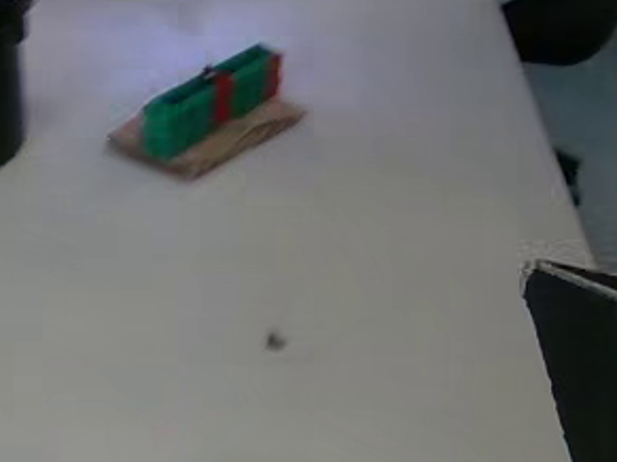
range to point (234, 335): 180 millimetres
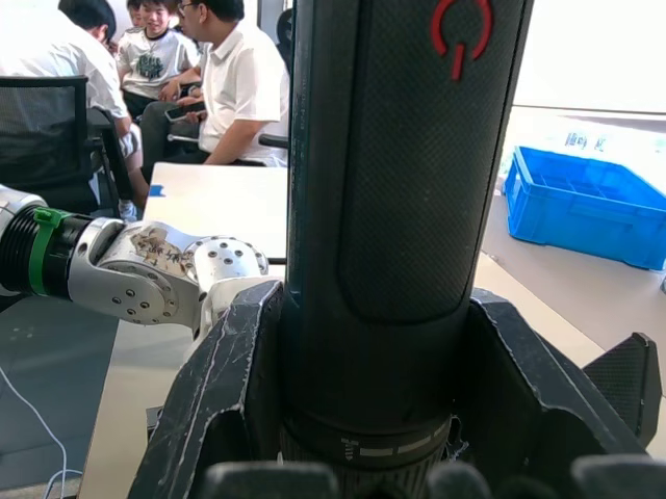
range to point (163, 352): 293 millimetres
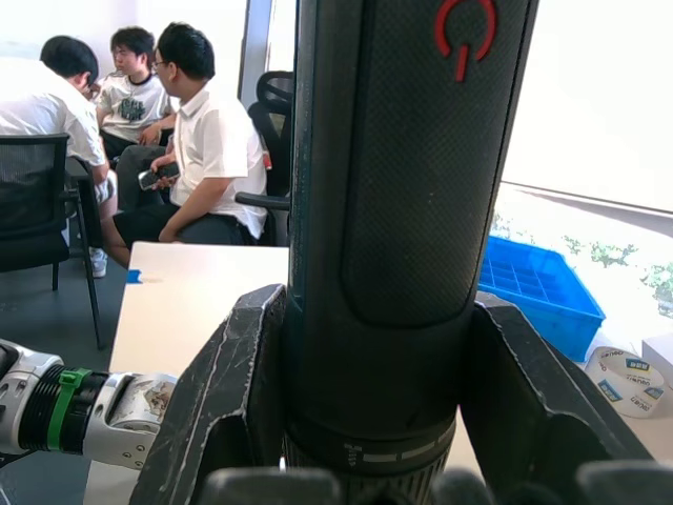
range to point (614, 397): 485 millimetres
